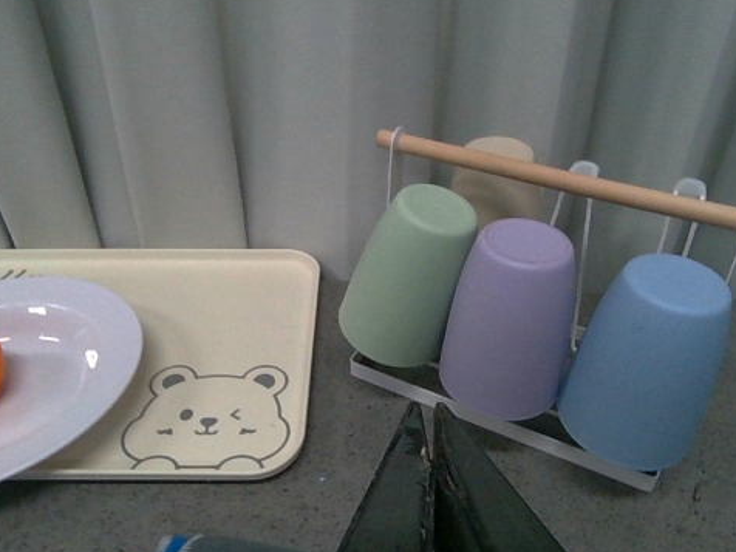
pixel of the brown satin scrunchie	brown satin scrunchie not found
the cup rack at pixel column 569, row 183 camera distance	15.4 in
